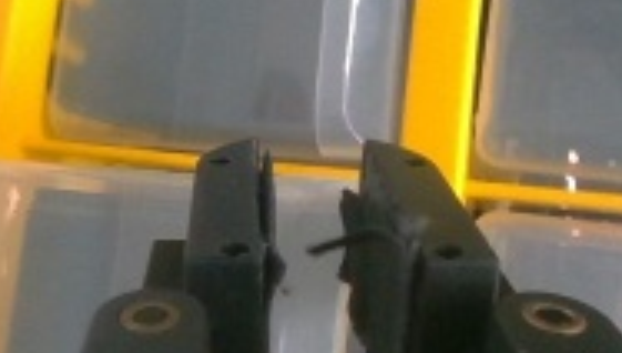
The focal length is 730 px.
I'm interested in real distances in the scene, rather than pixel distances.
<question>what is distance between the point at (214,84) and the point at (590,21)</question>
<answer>2.9 inches.</answer>
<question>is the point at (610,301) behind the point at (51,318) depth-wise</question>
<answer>No.</answer>
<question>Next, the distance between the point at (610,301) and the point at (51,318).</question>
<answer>4.3 inches.</answer>
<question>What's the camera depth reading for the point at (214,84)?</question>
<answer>5.9 inches.</answer>
